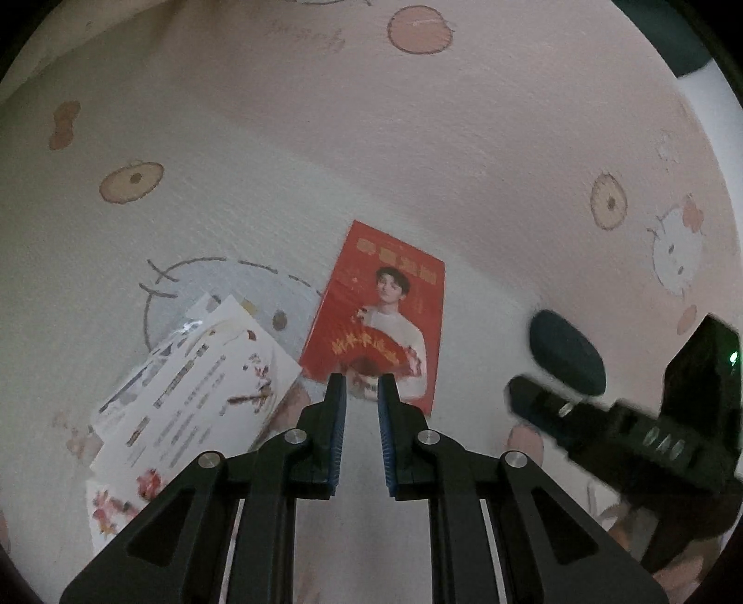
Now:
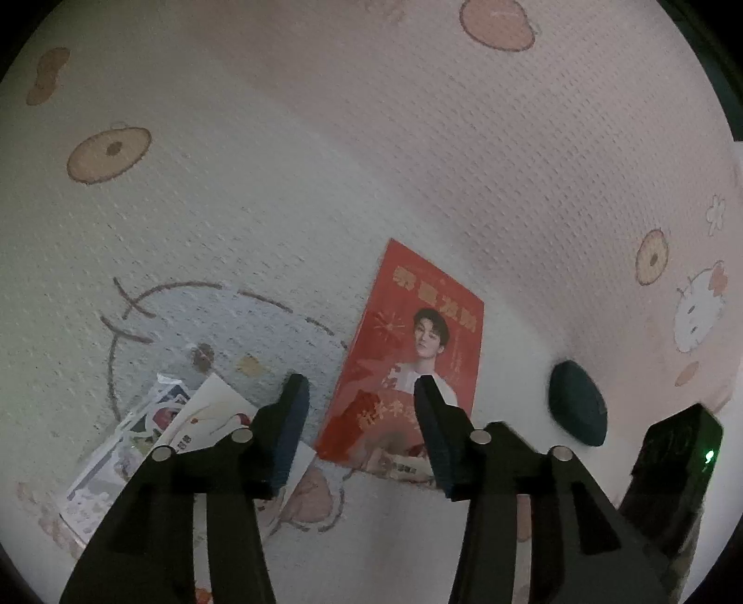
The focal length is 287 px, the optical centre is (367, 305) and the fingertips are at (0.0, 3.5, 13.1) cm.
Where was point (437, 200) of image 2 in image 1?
[386, 184]
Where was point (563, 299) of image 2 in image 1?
[524, 252]
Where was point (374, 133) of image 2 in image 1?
[327, 141]
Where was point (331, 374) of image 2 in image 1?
[309, 312]
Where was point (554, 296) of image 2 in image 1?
[513, 250]
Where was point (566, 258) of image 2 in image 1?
[515, 215]
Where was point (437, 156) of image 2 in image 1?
[381, 150]
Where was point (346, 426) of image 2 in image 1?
[323, 352]
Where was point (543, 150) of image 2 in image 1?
[471, 126]
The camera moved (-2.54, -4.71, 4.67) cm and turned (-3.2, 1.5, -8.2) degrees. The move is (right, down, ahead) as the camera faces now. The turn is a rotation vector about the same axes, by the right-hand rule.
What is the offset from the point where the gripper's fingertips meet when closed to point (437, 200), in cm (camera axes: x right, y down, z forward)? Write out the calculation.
Match in image 1: (386, 184)
Lens distortion: small
Corrected for the turn = (386, 184) rotated by (3.2, -1.5, 8.2) degrees = (397, 169)
Disparity in x = 397 - 437 = -40 px
Pixels from centre = 397 - 367 = 30 px
Depth = (focal length * move right - pixels from centre * move ahead) / disparity = (287 * (-2.54) - 30 * 4.67) / (-40) = (-728.98 - 140.1) / (-40) = -869.08 / (-40) = 21.7 cm
Right of the camera: about 5.7 cm
Down from the camera: about -8.5 cm
Offset = (right, down, depth) - fingertips = (5.7, -8.5, 21.7) - (0.0, 3.5, 13.1) = (5.7, -12.0, 8.6) cm
Between the fingers? no
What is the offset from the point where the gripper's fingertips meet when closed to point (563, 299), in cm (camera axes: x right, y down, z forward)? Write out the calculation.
Match in image 1: (524, 252)
Lens distortion: too large to triangulate
Depth: about 24.8 cm
Right of the camera: about 20.5 cm
Down from the camera: about -0.6 cm
Offset = (right, down, depth) - fingertips = (20.5, -0.6, 24.8) - (0.0, 3.5, 13.1) = (20.5, -4.1, 11.7) cm
Between the fingers? no
